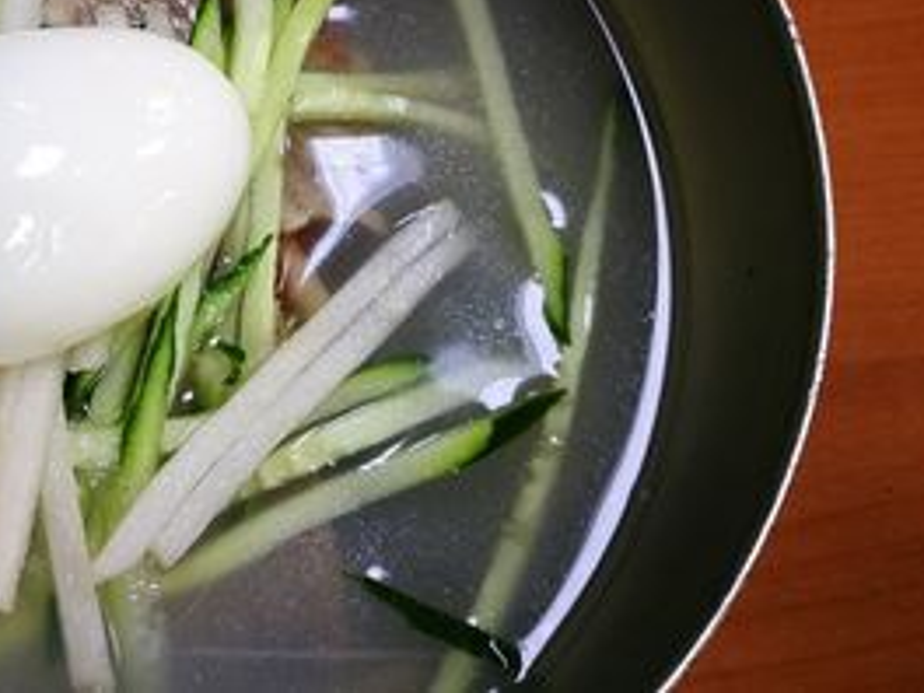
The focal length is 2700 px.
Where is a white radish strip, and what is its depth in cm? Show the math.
Position in the image: (267, 390)
Edges: (96, 572), (446, 204)
Span in the image = sqrt((446 - 96)^2 + (572 - 204)^2) = 508 px
Real span ≈ 6.7 cm
Depth = focal length * real span / span in the image = 2700 * 6.7 / 508 = 35.6 cm
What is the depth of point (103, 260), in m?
0.348
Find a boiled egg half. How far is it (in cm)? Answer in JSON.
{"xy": [54, 180], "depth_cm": 34.6}
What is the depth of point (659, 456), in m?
0.368
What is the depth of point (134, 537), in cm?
35.3
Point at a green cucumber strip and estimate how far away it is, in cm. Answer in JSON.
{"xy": [495, 96], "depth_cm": 38.3}
